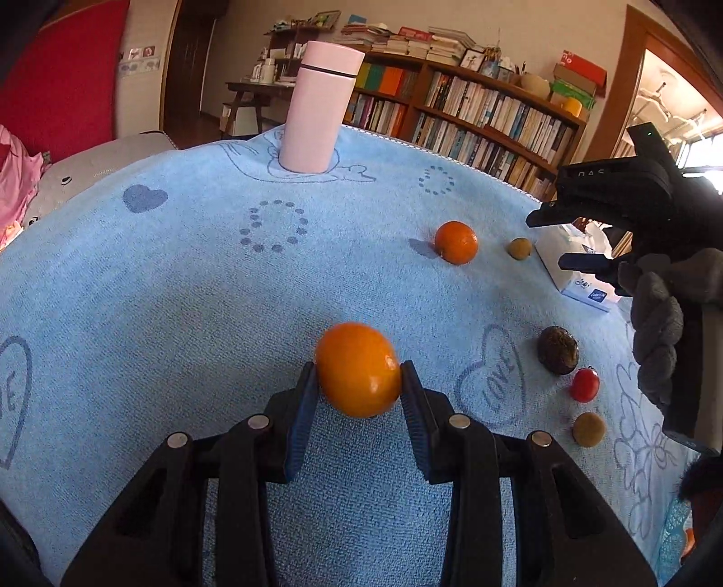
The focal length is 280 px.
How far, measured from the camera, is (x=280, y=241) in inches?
7.21

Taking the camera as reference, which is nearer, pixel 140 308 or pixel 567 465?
pixel 567 465

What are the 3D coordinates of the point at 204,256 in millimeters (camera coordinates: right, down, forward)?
(-94, -25, 150)

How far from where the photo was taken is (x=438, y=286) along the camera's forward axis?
202 millimetres

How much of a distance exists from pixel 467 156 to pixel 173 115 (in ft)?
13.43

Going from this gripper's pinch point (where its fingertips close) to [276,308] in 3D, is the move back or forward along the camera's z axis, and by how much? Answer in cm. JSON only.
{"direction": "forward", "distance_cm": 1.9}

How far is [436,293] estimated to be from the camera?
0.20 metres

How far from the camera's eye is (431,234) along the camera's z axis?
254mm

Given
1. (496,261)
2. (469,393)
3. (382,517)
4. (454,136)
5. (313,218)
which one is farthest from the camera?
(454,136)

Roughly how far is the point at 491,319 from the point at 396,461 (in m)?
0.13

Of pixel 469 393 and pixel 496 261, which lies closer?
pixel 469 393

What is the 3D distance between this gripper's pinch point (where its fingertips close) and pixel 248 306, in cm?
6.8

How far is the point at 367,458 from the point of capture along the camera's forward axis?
111mm

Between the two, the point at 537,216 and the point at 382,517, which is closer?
the point at 382,517

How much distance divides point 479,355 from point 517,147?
3.910ft

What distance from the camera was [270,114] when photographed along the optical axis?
233.3 centimetres

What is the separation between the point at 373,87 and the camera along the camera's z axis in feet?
4.33

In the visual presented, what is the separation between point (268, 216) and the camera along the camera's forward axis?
0.20m

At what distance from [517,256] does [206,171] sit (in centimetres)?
32.6

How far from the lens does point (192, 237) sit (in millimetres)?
153

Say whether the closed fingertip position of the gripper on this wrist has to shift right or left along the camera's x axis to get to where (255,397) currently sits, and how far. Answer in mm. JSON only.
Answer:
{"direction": "left", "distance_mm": 47}

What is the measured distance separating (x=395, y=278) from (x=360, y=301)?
0.04 metres

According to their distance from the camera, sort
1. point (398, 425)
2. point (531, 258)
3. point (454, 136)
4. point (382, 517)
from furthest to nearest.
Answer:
point (454, 136) > point (531, 258) > point (398, 425) > point (382, 517)

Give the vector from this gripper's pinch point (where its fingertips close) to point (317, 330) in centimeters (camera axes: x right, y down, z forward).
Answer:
(-2.2, -1.7, 1.8)

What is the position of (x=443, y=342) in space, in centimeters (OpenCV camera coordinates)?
(5.4, 2.8, 16.9)

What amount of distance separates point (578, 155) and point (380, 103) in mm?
1118

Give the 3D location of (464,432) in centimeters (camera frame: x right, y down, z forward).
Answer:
(3.0, 3.9, 6.9)
